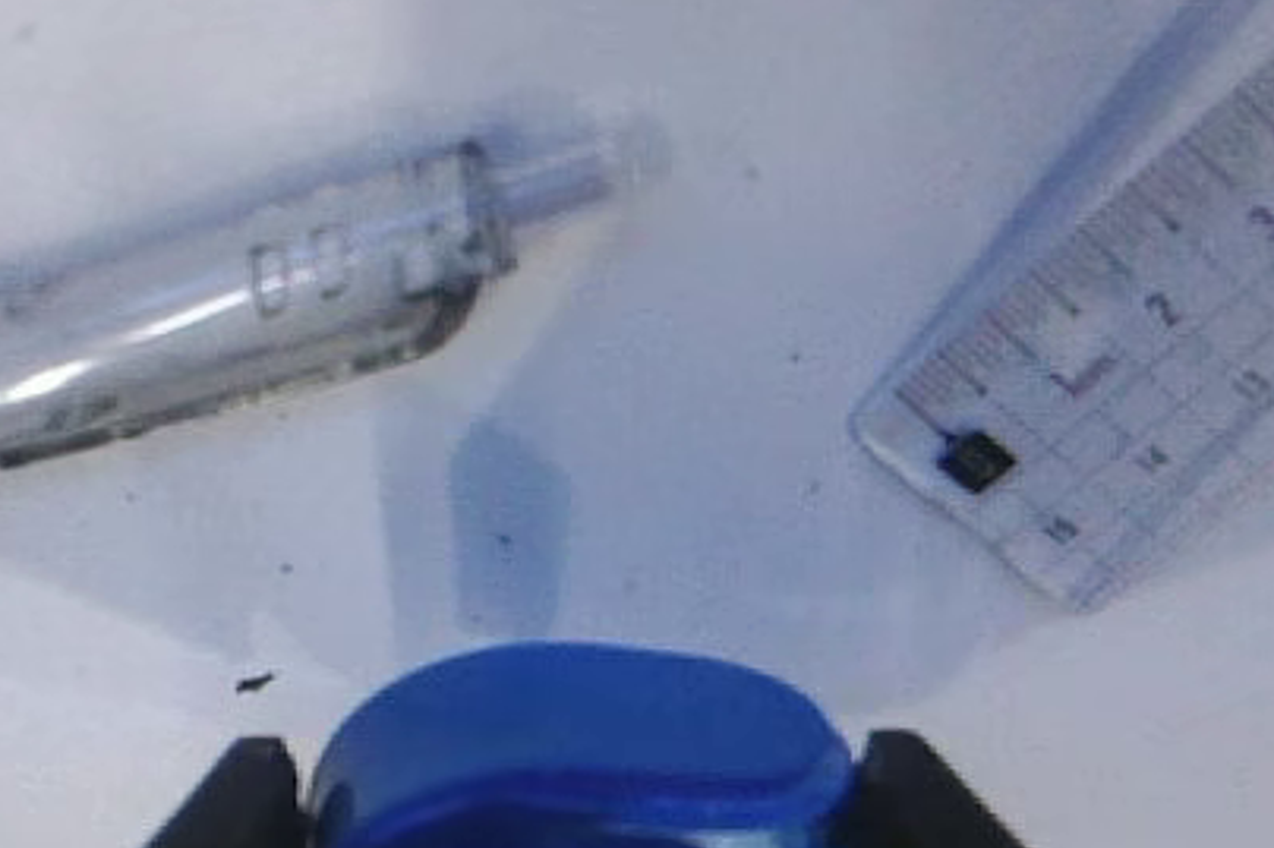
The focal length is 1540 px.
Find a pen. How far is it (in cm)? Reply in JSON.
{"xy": [335, 282], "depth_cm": 11.8}
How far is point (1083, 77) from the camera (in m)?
0.12
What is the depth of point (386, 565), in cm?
14.2
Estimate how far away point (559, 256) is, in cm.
12.7
